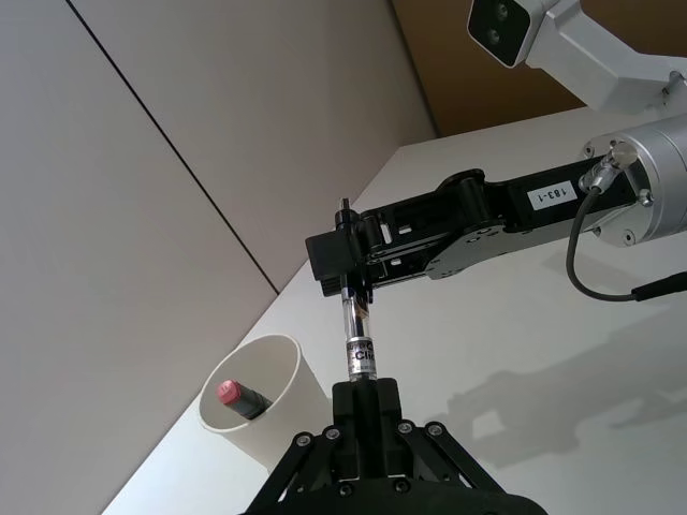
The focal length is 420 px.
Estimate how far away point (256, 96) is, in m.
0.59
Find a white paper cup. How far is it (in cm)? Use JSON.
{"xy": [271, 365], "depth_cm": 34.9}
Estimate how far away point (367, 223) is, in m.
0.18
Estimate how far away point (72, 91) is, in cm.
41.9
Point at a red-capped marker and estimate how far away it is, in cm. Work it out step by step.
Location: (234, 396)
Opposite edges: (234, 411), (248, 388)
Size in the image = sqrt((248 - 234)^2 + (411 - 388)^2) = 27 px
True size: about 1.6 cm
Depth = focal length * true size / size in the image = 420 * 1.6 / 27 = 24.9 cm
